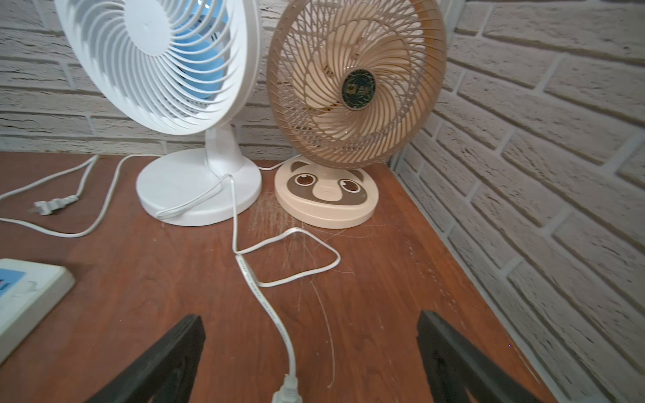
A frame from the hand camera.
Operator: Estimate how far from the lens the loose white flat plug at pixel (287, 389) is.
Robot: 21.7 cm or so.
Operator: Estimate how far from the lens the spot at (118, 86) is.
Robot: 27.7 cm or so.
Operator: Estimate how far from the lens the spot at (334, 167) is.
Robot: 36.3 cm or so.
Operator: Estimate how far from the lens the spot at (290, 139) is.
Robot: 34.0 cm or so.
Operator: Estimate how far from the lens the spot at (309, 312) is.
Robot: 28.7 cm or so.
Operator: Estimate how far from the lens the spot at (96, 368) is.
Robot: 22.4 cm or so.
